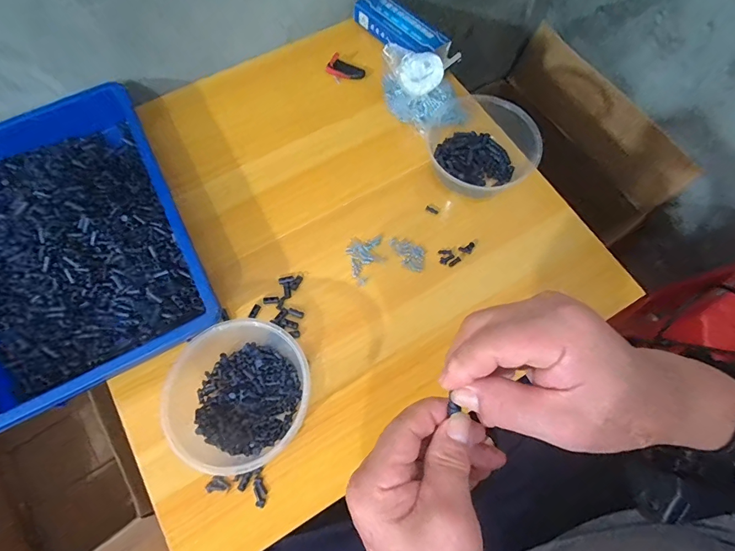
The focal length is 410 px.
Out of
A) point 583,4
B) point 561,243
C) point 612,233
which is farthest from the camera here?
point 612,233

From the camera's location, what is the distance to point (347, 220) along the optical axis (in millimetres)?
526

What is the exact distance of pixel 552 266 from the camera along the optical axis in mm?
520

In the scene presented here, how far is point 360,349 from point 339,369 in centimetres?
3.4

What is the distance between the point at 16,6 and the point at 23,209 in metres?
0.218

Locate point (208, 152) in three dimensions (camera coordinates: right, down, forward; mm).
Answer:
(-220, -170, 565)

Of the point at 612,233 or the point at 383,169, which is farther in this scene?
the point at 612,233

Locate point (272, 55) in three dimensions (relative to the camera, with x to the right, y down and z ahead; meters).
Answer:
(-0.142, -0.330, 0.612)

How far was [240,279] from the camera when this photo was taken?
504 mm

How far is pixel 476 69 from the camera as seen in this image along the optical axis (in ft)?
3.066

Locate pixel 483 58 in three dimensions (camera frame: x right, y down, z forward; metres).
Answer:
(0.261, -0.487, 0.918)

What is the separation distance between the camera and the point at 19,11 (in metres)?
0.447

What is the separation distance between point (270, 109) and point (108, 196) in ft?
0.801

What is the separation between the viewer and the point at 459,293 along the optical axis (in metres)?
0.497

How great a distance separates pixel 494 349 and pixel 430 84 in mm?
423

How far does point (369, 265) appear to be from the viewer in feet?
1.667

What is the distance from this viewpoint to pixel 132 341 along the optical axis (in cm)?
46.2

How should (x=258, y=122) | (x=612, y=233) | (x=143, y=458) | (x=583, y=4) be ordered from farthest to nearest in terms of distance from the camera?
(x=612, y=233) → (x=583, y=4) → (x=258, y=122) → (x=143, y=458)

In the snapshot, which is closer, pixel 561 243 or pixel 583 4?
pixel 561 243

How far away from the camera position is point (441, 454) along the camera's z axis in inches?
9.12

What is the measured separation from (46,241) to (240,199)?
0.712 feet

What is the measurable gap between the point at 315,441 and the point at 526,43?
91.1cm

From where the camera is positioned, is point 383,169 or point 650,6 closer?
point 383,169
